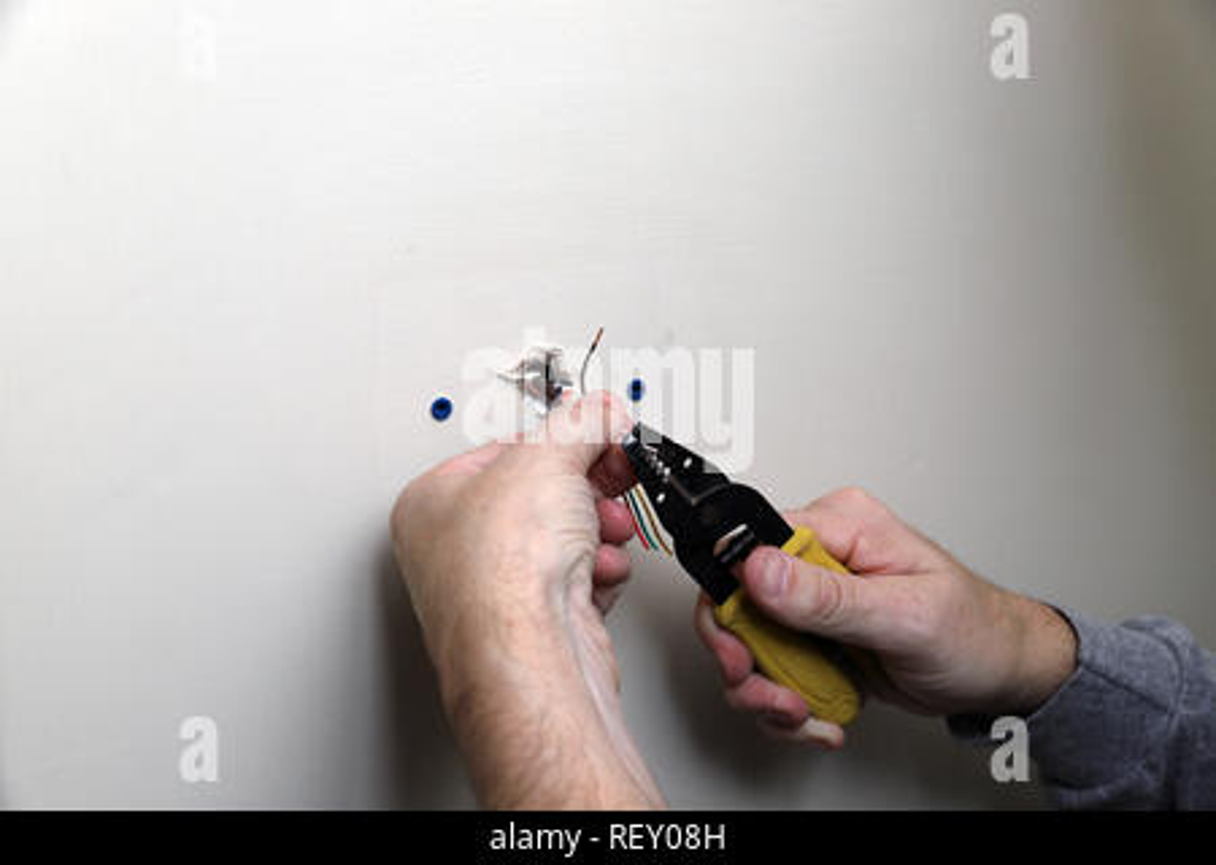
**Which is the far one, the point at [1093, 455] or the wire stripper tool near [725, 544]?**
The point at [1093, 455].

**I want to know how far the point at [628, 104] is from the camera. Roughly is fine.**
562mm.

**Does the point at [1047, 698] appear closer to the camera than the point at [247, 663] in this picture?**
No.

**If I drew a straight line from the point at [247, 663] to the wire stripper tool near [725, 544], how long would it be? Roughly is fine.**
217mm.

**What distance is there between the point at [628, 104] and the point at [1093, 455]? Roughly is fine.**
375mm.

